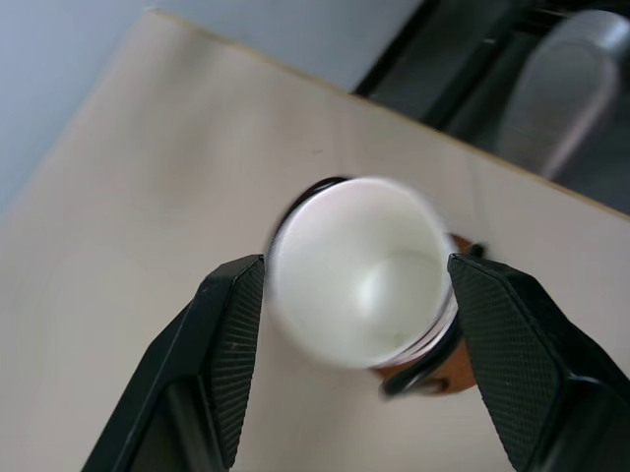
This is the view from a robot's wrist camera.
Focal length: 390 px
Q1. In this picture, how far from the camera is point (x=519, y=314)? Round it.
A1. roughly 3 in

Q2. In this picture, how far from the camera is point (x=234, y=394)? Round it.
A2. roughly 3 in

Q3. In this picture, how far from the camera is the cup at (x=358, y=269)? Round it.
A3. roughly 9 in

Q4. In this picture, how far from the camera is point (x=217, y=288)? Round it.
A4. roughly 3 in

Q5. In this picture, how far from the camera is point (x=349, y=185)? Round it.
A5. roughly 7 in

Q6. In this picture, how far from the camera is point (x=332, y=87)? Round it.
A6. roughly 13 in

